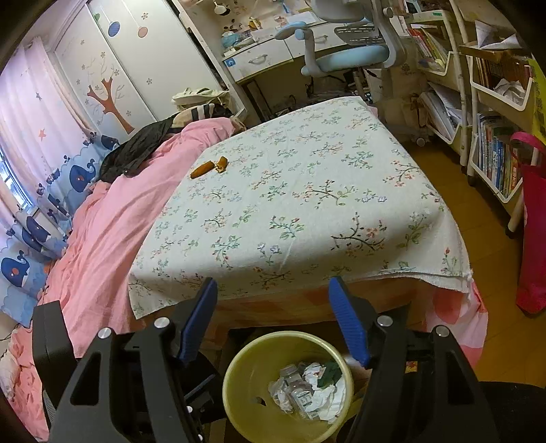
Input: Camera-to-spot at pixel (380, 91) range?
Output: roughly 36.6 in
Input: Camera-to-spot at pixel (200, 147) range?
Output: roughly 26.9 in
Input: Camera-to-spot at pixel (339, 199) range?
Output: roughly 8.8 in
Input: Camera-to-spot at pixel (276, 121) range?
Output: roughly 21.5 in
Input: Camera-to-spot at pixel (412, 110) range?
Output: roughly 29.2 in
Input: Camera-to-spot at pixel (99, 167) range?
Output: roughly 46.4 in
